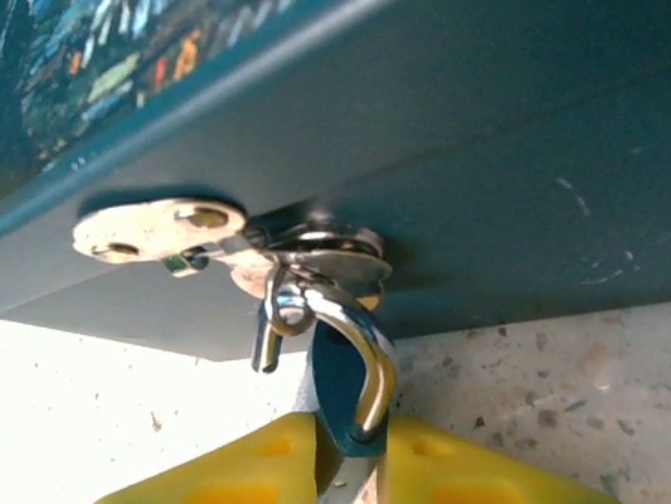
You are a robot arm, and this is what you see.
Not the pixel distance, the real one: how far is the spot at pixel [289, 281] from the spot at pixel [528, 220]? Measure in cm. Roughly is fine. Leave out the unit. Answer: 3
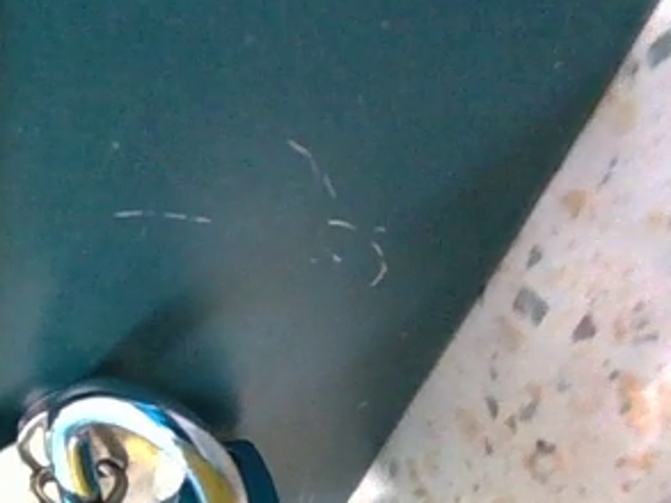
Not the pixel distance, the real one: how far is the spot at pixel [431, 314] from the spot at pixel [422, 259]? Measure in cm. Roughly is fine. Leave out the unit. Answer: 1
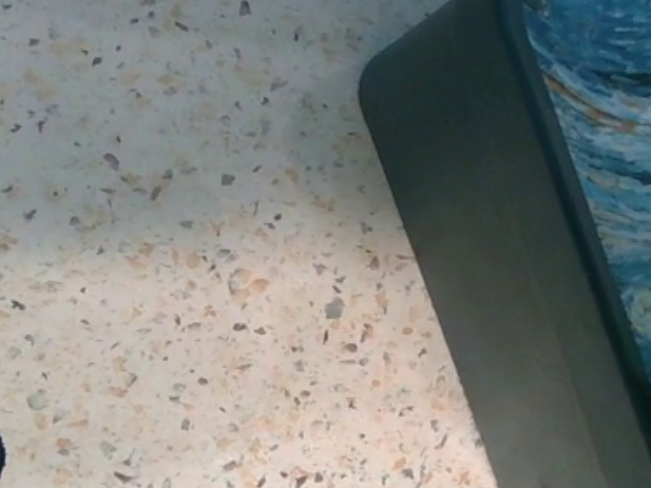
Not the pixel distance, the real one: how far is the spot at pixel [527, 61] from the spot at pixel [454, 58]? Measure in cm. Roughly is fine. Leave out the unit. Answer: 2
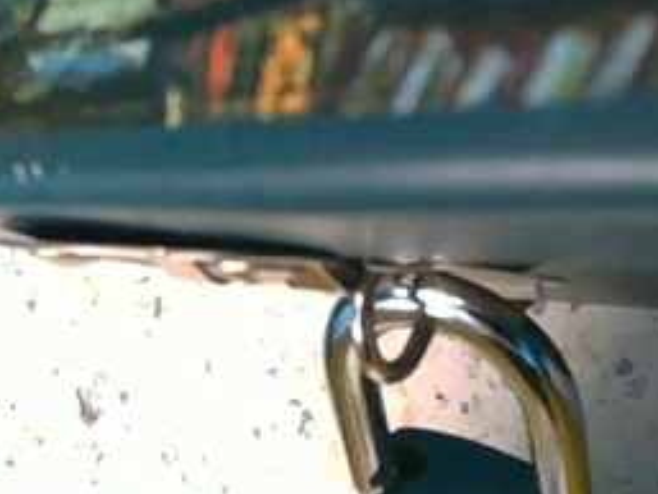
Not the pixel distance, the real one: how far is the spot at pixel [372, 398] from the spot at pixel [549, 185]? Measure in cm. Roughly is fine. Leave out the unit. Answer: 5
